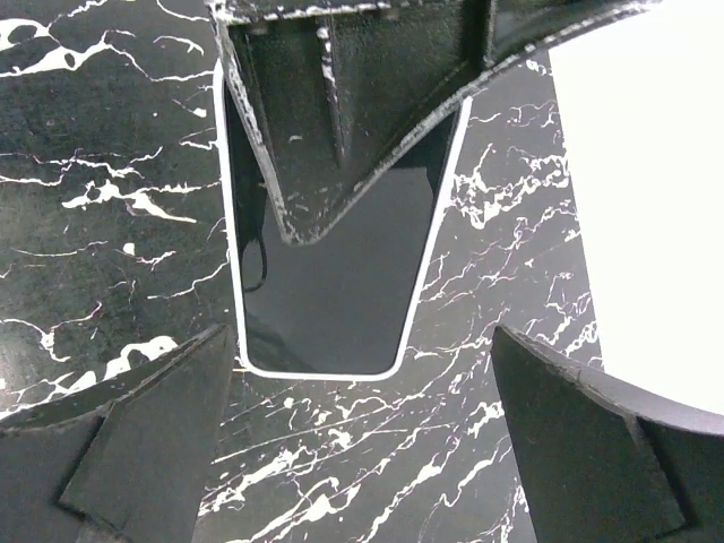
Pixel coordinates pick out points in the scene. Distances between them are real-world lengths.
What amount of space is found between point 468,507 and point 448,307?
18.7cm

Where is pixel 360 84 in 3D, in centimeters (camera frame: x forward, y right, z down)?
(11.1, -0.2, -4.8)

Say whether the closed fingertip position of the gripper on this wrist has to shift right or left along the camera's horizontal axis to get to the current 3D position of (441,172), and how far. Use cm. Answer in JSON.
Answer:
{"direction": "right", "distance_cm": 2.6}

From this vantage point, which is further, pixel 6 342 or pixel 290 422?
pixel 290 422

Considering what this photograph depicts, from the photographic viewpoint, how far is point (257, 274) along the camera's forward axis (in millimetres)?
169

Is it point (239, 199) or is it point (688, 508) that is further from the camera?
point (239, 199)

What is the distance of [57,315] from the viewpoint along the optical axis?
0.213 m

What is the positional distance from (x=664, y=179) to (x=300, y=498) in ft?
1.610

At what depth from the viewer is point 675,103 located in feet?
1.497

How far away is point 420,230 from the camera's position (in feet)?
0.523

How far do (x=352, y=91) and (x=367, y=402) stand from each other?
263mm

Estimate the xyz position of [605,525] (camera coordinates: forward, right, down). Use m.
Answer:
(0.079, 0.043, 0.045)

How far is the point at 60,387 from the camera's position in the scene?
214 millimetres

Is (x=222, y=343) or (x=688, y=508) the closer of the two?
(x=688, y=508)

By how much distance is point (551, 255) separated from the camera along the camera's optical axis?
513 millimetres

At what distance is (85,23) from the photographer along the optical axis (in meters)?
0.224

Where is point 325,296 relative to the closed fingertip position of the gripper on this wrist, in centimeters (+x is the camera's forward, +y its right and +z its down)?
(3.0, -1.5, -1.1)

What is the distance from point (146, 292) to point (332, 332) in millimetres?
115

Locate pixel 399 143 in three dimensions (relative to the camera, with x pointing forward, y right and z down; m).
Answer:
(0.123, 0.009, -0.037)

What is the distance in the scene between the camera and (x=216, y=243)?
0.867ft

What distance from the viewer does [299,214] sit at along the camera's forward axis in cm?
14.3

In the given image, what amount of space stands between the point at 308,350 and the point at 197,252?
0.102 metres

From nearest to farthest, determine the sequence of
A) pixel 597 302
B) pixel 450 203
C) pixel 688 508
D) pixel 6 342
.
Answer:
pixel 688 508 < pixel 6 342 < pixel 450 203 < pixel 597 302

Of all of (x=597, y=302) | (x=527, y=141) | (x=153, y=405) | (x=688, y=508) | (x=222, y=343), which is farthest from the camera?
(x=597, y=302)

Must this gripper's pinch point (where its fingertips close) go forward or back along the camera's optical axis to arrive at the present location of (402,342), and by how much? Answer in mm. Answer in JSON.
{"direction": "forward", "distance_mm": 51}

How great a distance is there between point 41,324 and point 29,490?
0.185m

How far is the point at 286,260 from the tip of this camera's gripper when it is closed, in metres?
0.041
